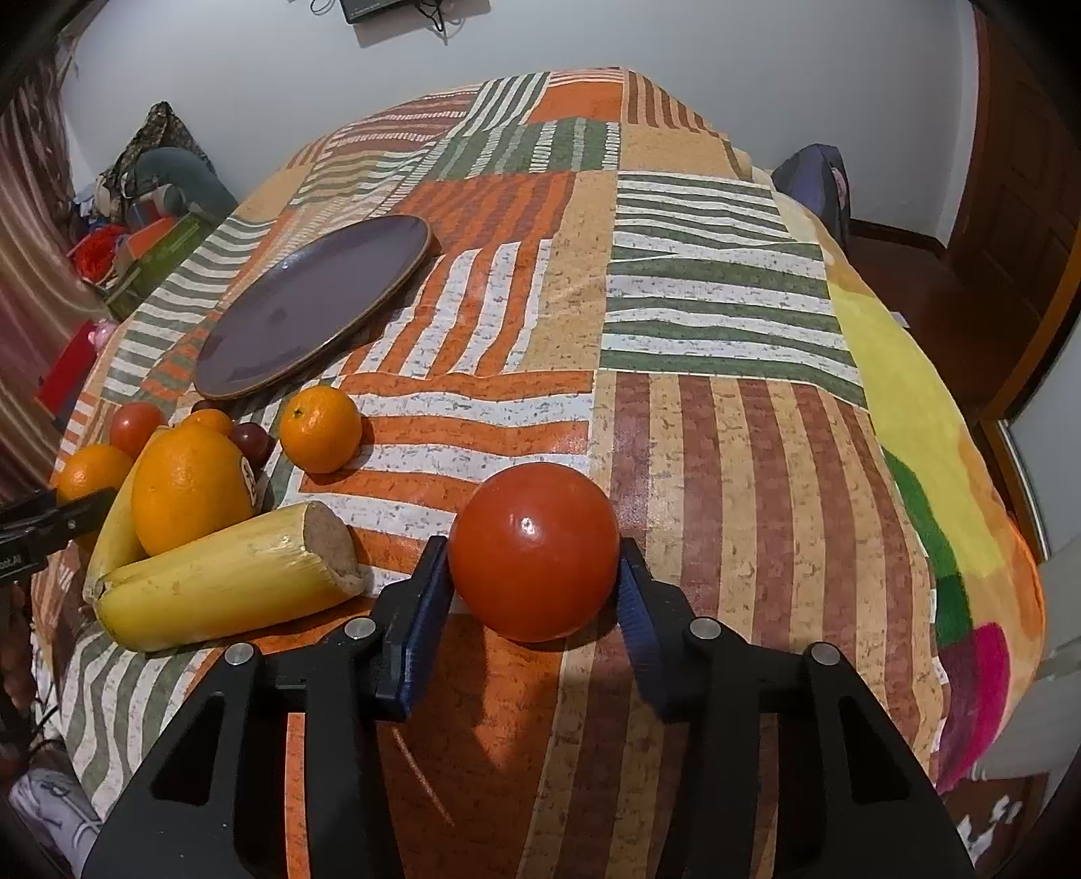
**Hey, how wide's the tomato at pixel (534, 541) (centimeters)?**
Side to side, the width of the tomato at pixel (534, 541) is about 4.1 cm.

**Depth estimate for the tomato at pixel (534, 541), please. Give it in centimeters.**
The tomato at pixel (534, 541) has a depth from the camera of 9.1 cm.

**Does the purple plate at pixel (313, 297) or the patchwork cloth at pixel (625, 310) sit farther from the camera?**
Given the purple plate at pixel (313, 297) and the patchwork cloth at pixel (625, 310), the farther one from the lens is the purple plate.

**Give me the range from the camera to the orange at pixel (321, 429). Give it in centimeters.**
The z-distance from the camera to the orange at pixel (321, 429) is 14.0 cm.

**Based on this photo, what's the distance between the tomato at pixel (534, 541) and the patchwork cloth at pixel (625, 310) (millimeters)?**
The real-world distance between the tomato at pixel (534, 541) and the patchwork cloth at pixel (625, 310) is approximately 138 mm.

